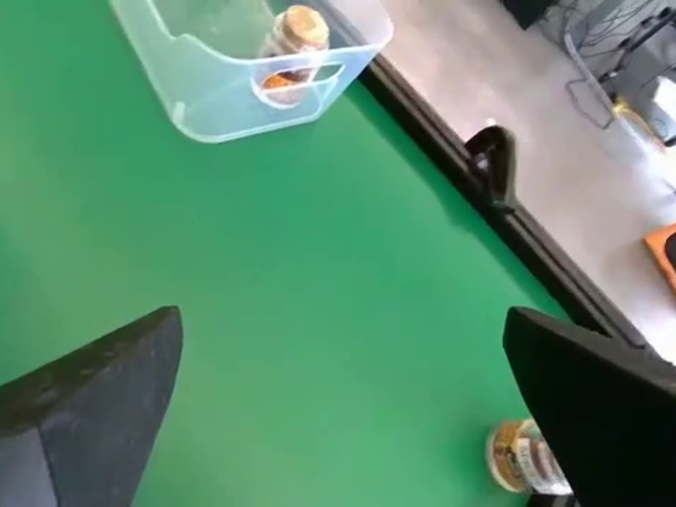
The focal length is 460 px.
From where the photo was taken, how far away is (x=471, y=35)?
2.127m

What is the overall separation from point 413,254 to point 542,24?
2650mm

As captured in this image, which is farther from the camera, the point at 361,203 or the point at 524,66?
the point at 524,66

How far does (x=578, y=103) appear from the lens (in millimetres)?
2296

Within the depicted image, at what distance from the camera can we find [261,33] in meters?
0.355

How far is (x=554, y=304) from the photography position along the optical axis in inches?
14.85

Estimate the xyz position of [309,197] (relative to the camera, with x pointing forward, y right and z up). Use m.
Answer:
(0.312, -0.020, 0.038)

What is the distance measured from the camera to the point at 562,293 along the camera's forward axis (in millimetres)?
376

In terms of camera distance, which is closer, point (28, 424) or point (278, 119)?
point (28, 424)

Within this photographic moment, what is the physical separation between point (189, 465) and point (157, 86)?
22.4cm

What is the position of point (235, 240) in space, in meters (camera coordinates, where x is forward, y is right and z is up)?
(0.274, -0.062, 0.008)

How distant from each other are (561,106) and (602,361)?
245.7cm

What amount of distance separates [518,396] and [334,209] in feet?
0.593

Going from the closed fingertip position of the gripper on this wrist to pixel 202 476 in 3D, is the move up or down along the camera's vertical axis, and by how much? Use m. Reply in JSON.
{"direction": "down", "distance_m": 0.088}

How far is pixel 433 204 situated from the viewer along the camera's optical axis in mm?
363

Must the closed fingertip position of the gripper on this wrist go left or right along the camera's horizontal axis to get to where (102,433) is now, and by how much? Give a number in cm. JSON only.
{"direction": "left", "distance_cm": 4.0}

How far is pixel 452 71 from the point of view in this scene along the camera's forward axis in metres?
1.948

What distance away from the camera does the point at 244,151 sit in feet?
0.996

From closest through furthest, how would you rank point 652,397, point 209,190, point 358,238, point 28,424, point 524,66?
point 28,424 → point 652,397 → point 209,190 → point 358,238 → point 524,66

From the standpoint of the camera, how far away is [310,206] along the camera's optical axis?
310mm

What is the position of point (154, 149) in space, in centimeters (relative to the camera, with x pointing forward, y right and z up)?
(27.4, -11.3, 6.4)

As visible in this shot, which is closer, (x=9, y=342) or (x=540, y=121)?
(x=9, y=342)

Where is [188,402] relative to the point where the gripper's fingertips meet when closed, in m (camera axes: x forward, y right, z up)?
(0.116, -0.078, -0.056)

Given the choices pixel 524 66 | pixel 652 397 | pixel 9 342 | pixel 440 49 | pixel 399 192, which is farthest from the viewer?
pixel 524 66

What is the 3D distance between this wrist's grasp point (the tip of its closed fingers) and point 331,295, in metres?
0.180

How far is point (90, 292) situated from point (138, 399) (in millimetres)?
170

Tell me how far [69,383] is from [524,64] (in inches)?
99.31
